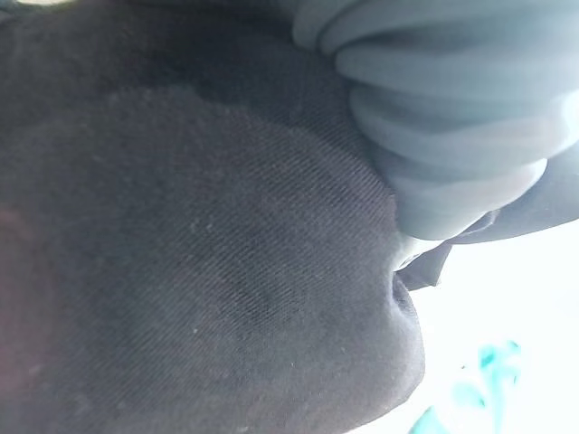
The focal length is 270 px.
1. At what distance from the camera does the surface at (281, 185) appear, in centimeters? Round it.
~6 cm.
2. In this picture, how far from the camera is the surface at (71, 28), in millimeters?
~59 mm.
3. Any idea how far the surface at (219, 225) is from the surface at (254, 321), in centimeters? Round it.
~2 cm.
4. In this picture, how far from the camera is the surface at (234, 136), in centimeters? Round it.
~6 cm.
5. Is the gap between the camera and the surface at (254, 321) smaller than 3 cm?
No.
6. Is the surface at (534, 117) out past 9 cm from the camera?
No.
